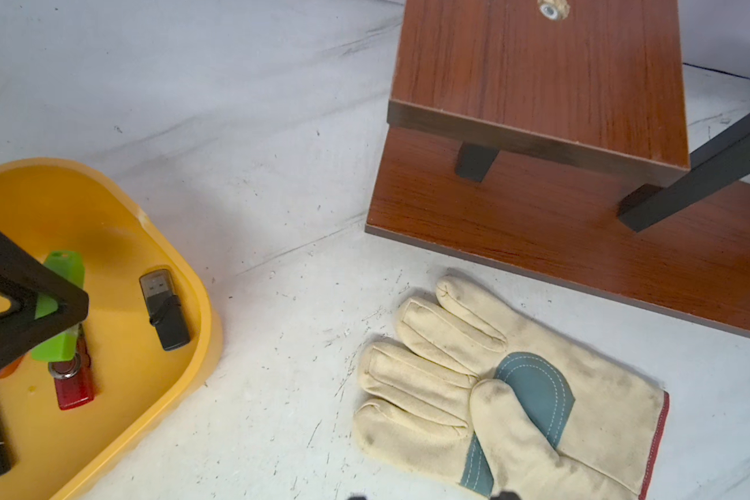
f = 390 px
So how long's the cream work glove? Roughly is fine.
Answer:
25 centimeters.
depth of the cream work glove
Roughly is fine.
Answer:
29 centimeters.
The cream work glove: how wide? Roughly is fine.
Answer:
13 centimeters.
